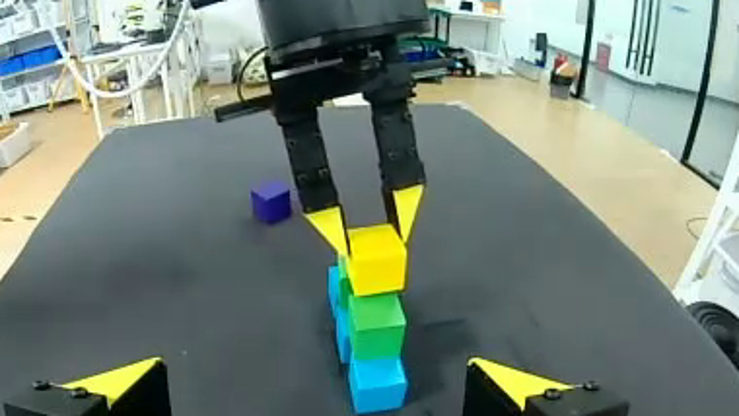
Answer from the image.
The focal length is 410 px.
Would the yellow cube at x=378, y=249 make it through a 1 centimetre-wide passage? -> No.
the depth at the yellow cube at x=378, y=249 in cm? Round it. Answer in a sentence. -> The camera is 24 centimetres from the yellow cube at x=378, y=249.
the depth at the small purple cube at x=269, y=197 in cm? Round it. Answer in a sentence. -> I'd say 41 centimetres.
